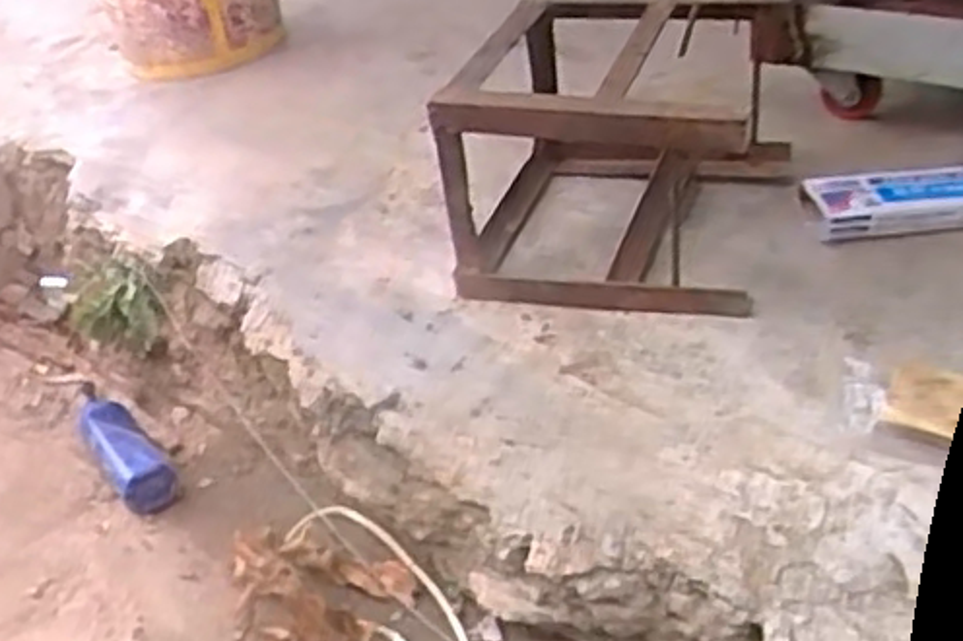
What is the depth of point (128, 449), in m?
1.22
